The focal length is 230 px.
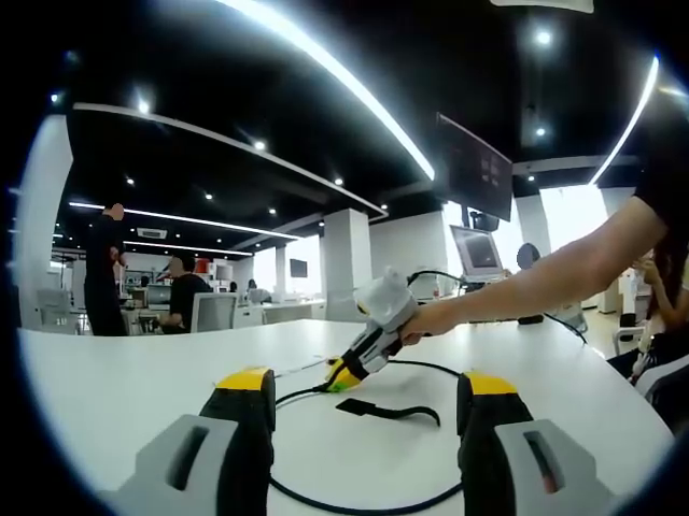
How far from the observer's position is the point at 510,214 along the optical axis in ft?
3.270

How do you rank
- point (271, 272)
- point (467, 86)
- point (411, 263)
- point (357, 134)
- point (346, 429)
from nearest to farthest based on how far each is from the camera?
point (346, 429), point (467, 86), point (357, 134), point (411, 263), point (271, 272)

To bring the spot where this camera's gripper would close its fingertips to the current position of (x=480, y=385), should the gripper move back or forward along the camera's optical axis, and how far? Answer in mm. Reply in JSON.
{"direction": "back", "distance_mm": 45}

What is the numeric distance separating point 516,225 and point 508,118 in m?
2.533

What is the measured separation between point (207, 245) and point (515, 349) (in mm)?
7057

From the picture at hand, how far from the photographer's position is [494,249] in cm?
96.4

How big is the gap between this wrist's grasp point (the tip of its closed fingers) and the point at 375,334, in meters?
0.221

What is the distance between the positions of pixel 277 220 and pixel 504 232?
5063 millimetres

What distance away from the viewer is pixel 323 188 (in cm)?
394.6

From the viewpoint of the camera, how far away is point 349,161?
3.184m

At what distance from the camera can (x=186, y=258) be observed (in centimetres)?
149.6

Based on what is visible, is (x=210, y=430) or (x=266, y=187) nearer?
(x=210, y=430)

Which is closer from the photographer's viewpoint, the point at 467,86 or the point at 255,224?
the point at 467,86

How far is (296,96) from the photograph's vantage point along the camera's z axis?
182.9 cm

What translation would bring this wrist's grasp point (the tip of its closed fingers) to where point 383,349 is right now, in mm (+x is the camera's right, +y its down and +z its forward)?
(33, 66, 174)

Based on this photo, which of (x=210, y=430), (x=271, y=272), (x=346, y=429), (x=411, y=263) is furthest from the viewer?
(x=271, y=272)

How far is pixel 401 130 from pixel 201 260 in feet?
21.862

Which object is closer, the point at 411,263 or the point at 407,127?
the point at 407,127

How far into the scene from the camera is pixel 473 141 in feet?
2.585

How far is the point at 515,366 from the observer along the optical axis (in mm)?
301

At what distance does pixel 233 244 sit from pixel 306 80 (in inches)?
217.67

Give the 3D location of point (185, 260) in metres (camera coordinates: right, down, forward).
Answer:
(-1.473, -0.041, 1.482)

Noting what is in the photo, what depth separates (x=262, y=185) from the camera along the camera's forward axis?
3.510m

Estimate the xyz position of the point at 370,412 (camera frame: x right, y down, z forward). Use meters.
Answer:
(0.011, 0.183, 0.241)

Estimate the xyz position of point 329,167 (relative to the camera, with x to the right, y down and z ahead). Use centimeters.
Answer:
(-49.4, -152.1, 326.5)

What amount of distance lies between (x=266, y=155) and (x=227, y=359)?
2.604m

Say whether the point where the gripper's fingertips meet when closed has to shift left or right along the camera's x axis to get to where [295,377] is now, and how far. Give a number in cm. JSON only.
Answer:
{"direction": "left", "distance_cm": 11.7}
